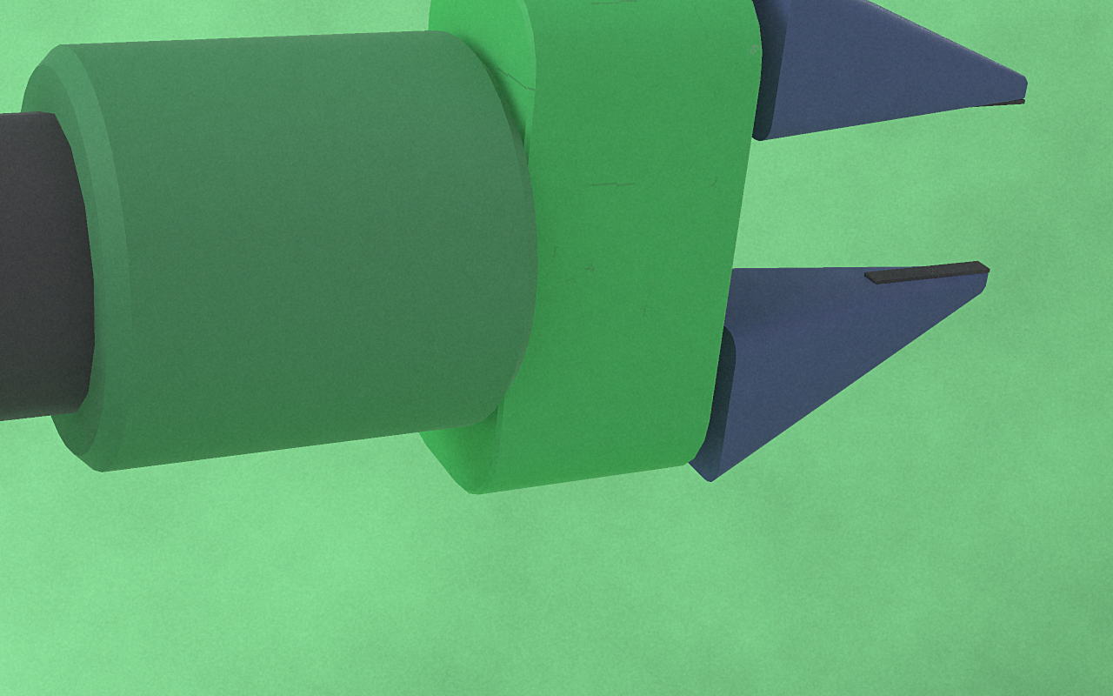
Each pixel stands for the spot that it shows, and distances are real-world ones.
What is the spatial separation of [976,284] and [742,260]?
102mm

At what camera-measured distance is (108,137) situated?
0.306 metres

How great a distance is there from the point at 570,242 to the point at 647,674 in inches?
6.00

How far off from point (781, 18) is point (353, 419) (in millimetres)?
100

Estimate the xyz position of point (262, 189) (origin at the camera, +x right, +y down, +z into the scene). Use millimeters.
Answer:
(-44, -24, 312)

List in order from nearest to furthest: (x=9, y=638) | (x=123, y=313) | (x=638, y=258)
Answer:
(x=123, y=313) → (x=638, y=258) → (x=9, y=638)

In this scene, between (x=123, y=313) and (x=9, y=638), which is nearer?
(x=123, y=313)

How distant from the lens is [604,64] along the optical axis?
0.335 metres

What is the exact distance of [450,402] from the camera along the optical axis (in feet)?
1.118

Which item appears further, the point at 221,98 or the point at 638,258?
the point at 638,258

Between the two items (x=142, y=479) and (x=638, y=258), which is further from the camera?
(x=142, y=479)

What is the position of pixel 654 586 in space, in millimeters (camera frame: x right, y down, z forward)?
(23, 55, 475)

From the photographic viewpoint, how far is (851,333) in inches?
15.62

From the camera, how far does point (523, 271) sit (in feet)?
1.084

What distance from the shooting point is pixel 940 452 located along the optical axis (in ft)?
1.601

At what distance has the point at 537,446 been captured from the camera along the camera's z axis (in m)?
0.362

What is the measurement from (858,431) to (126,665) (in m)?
0.179

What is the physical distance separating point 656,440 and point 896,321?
6.2 cm

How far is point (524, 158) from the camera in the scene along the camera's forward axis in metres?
0.334

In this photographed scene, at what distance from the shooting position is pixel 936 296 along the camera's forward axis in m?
0.409

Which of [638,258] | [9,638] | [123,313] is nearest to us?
[123,313]

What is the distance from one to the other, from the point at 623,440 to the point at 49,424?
0.183 meters

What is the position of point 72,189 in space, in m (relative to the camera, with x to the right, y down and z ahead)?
(-0.073, -0.024, 0.311)
